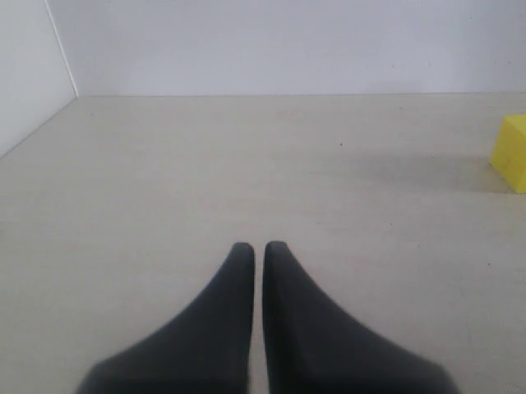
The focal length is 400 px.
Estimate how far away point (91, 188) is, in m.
0.484
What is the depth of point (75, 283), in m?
0.357
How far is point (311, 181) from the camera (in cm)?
46.3
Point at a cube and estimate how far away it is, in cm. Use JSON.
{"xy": [510, 151], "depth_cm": 42.6}
